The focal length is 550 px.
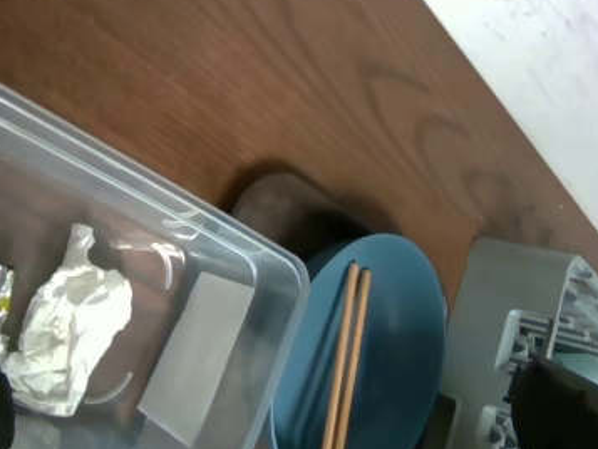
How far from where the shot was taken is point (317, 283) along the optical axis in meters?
0.43

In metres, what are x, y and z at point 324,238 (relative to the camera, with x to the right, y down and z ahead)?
(0.019, 0.011, 0.436)

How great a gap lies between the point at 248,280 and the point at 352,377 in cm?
16.2

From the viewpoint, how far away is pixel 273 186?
0.39m

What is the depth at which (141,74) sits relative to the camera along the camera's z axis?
0.32 meters

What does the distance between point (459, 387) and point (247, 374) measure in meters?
0.34

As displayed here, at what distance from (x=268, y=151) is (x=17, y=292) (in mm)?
193

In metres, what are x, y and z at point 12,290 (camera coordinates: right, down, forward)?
(-0.150, 0.035, 0.274)

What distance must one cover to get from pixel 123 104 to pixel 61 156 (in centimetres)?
7.8

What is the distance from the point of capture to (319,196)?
1.383 ft

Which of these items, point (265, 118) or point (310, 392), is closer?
point (265, 118)

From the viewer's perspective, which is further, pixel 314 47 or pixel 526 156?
pixel 526 156

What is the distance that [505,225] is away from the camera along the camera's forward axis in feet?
2.18

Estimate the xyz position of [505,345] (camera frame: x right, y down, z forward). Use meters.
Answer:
(0.198, 0.117, 0.549)

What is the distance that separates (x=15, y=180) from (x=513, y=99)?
535 mm

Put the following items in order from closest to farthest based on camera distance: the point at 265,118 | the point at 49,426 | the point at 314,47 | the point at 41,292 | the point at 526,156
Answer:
the point at 41,292 < the point at 49,426 < the point at 265,118 < the point at 314,47 < the point at 526,156

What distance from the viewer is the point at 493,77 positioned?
1.951 feet

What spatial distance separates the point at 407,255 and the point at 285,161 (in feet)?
0.41

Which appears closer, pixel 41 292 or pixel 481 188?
pixel 41 292

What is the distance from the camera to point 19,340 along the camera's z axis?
27.2cm

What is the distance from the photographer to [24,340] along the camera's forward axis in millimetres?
272

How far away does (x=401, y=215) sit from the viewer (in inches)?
20.29

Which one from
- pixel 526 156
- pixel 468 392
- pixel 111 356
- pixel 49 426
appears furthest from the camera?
pixel 526 156
